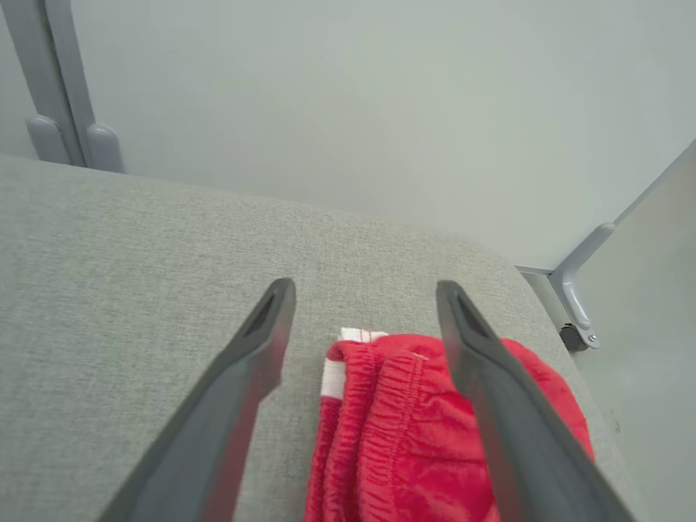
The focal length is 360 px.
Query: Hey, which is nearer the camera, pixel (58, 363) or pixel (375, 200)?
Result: Pixel (58, 363)
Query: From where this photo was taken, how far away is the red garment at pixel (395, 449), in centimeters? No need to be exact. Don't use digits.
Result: Fifteen centimetres
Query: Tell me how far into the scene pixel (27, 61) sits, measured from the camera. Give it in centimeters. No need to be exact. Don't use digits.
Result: Forty-four centimetres
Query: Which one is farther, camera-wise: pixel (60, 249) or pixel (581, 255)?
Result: Pixel (581, 255)
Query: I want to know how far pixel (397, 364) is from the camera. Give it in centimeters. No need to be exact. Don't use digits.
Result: Seventeen centimetres
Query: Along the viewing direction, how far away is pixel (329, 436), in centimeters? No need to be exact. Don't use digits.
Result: Seventeen centimetres
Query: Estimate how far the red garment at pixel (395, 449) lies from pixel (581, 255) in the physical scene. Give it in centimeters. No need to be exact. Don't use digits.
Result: Eighty-three centimetres
